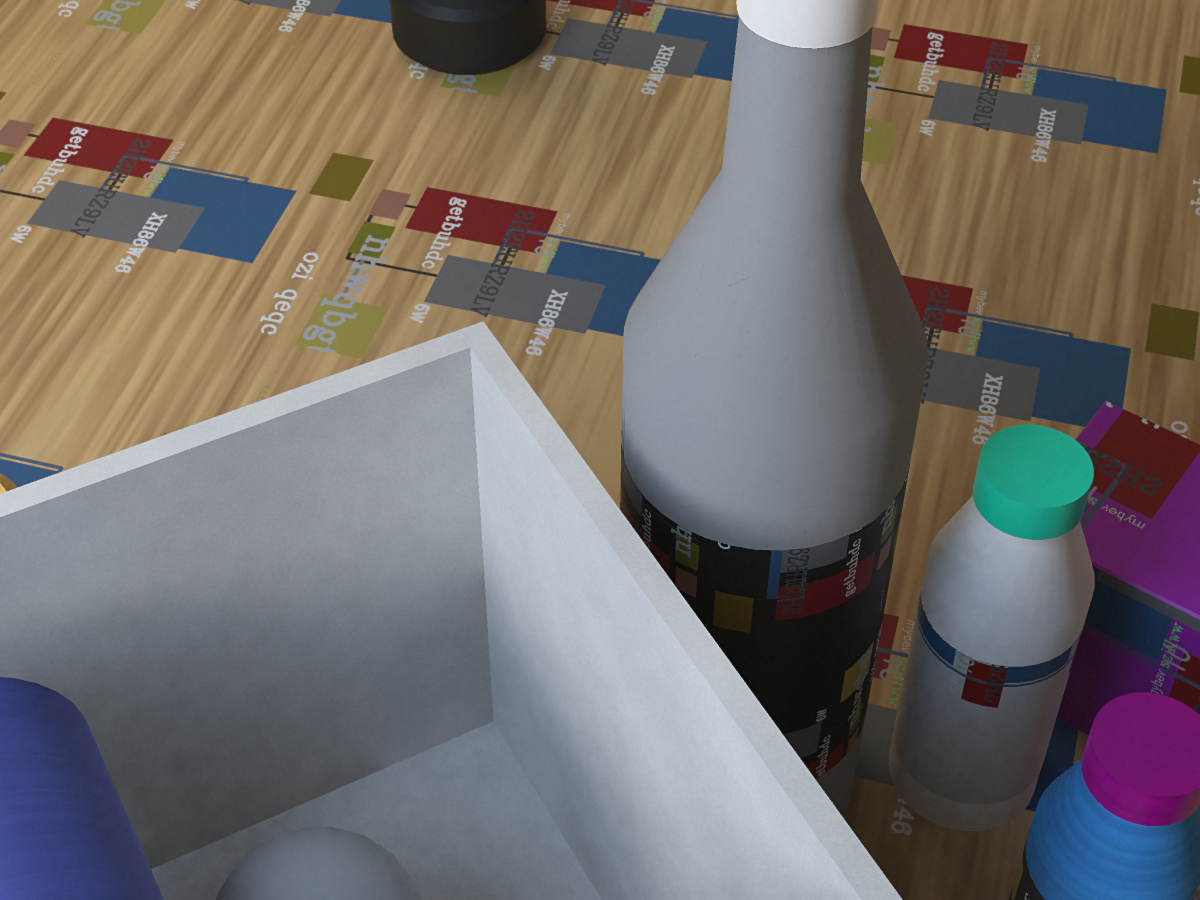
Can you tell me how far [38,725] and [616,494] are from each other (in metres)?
0.277

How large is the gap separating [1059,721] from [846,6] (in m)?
0.311

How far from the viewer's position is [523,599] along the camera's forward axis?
546 mm

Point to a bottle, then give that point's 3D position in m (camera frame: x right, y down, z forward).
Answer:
[995, 633], at (0.108, 0.050, 0.535)

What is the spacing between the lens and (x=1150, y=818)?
1.526ft

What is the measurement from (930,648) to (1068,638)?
0.039 m

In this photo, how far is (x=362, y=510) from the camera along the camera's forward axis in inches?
20.85

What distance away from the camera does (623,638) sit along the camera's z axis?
0.477 metres

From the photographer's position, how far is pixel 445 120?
2.790 feet

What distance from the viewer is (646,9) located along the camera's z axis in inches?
35.78

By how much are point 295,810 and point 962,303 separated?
13.22 inches

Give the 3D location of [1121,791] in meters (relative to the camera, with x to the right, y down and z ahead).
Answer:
(0.124, 0.081, 0.462)

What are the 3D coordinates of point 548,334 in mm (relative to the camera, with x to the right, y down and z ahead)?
(-20, -45, 758)

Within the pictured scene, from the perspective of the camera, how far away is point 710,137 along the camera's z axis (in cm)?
84.3

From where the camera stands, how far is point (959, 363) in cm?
74.8

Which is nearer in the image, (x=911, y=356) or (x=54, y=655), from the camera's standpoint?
(x=911, y=356)

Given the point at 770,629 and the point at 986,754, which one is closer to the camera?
the point at 770,629

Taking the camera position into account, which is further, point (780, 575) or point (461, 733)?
point (461, 733)
